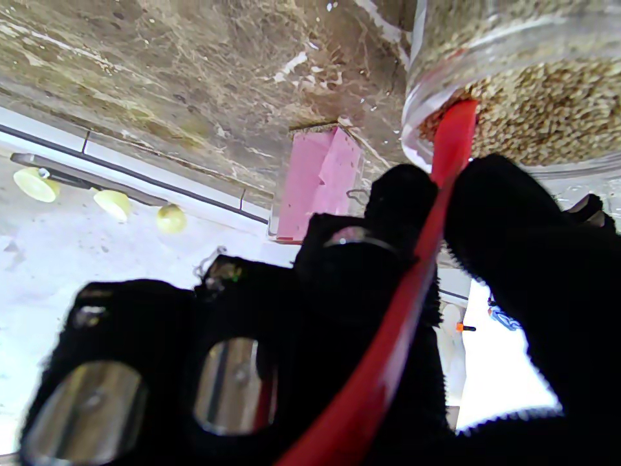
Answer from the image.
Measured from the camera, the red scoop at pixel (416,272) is 2.9 in away.
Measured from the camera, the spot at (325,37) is 8.0 in away.
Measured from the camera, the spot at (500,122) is 4.4 in away.
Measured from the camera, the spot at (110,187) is 17.9 in away.
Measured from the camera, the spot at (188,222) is 20.3 in away.
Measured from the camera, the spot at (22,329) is 14.3 in away.
